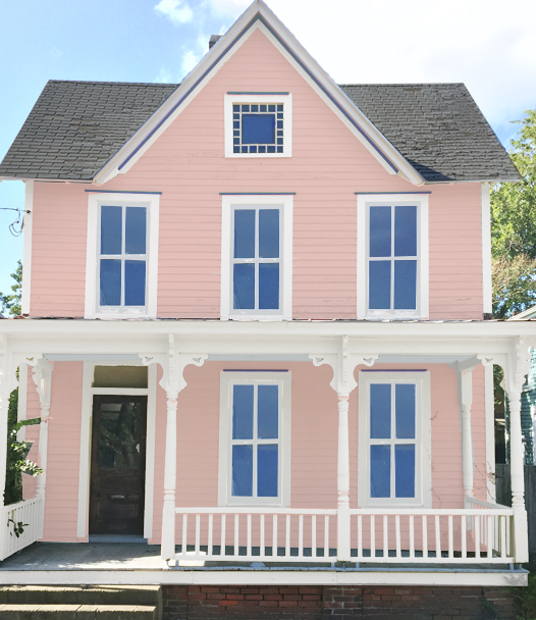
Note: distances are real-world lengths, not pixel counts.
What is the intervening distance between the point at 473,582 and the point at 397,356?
317cm

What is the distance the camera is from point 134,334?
31.7 feet

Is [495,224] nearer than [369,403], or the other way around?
[369,403]

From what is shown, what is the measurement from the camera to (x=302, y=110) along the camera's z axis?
38.6 ft

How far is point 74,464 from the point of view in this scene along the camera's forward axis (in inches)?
439

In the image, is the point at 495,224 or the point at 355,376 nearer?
the point at 355,376

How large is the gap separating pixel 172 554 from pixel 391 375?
437cm

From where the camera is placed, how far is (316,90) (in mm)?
11648

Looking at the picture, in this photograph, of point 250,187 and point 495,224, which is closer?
point 250,187

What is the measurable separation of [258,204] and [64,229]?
3.14m

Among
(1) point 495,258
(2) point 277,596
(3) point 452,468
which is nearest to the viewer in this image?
(2) point 277,596

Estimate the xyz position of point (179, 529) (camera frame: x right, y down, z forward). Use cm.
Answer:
(-130, 324, 1054)

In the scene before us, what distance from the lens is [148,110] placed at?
13097 mm

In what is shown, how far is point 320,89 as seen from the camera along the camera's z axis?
1163 centimetres

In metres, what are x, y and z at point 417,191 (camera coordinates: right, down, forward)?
(2.41, -1.92, 11.71)

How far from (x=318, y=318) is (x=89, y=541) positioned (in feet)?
16.4

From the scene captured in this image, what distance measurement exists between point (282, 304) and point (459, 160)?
377 cm

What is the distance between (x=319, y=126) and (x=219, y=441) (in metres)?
5.29

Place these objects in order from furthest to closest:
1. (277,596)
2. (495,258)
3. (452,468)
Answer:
(495,258) → (452,468) → (277,596)

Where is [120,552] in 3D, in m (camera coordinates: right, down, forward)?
(-2.10, 3.44, 10.15)

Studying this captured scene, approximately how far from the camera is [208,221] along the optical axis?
456 inches

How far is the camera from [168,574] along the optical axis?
8992 mm

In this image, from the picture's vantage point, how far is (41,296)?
1134cm
